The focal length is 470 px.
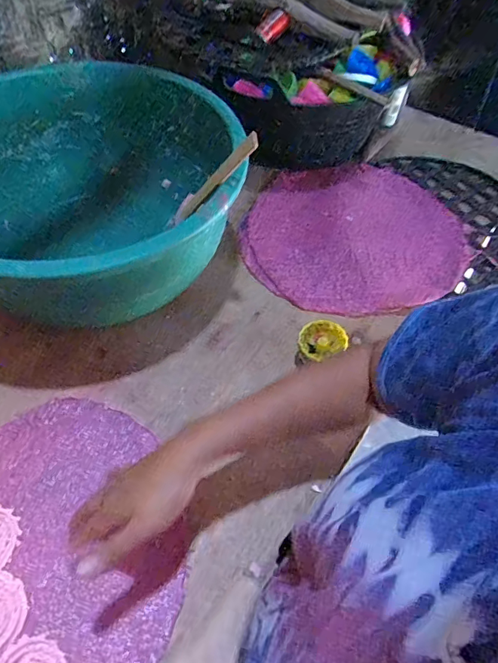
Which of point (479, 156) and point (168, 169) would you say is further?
point (479, 156)

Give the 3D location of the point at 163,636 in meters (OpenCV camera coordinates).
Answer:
(-0.083, 0.295, 0.450)

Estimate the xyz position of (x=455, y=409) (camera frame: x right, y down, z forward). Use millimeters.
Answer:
(135, 51, 305)

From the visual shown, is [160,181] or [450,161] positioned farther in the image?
[450,161]

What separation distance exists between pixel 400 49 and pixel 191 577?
83.4cm

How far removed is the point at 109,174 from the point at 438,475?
72.2 centimetres

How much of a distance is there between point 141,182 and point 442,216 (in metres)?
0.53

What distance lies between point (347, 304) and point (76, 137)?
520 mm

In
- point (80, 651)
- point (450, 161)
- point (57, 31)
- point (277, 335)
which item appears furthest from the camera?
point (450, 161)

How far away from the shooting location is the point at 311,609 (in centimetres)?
31.3

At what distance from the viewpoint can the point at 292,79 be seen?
75.1 cm

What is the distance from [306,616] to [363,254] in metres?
0.55

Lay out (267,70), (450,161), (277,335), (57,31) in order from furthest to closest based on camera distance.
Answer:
(450,161) → (57,31) → (267,70) → (277,335)

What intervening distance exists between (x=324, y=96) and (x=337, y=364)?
477mm

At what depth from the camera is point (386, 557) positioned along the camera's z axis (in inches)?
11.12

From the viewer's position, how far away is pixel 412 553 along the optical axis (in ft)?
0.88

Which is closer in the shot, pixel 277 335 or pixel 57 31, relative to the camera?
pixel 277 335

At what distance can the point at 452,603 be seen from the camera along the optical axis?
22.8cm

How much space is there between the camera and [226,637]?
0.30 meters

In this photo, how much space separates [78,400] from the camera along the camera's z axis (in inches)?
23.26

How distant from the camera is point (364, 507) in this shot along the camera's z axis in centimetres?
31.9

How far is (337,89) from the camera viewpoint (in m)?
0.76

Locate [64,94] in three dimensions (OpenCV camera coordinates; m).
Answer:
(-0.288, -0.371, 0.730)
